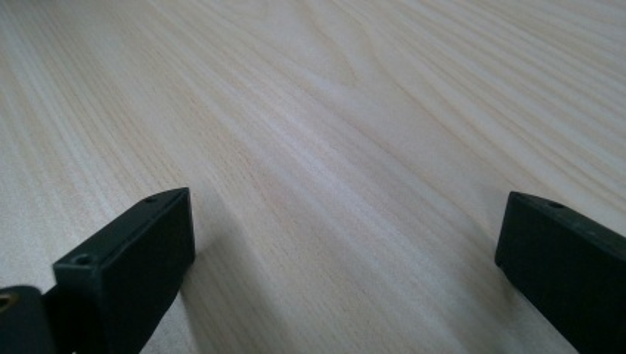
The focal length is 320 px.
What is the distance between the camera and the spot at 303,189 (m)? Answer: It's 0.108 m away.
What's the range from the camera to the spot at 297,102 (m)? Answer: The camera is 0.125 m from the spot at 297,102.
What depth would a depth sensor at the camera report for the spot at 161,53 (m)? Answer: Approximately 0.138 m.
Camera distance of the spot at 428,162 (m)? Answer: Its depth is about 0.113 m.
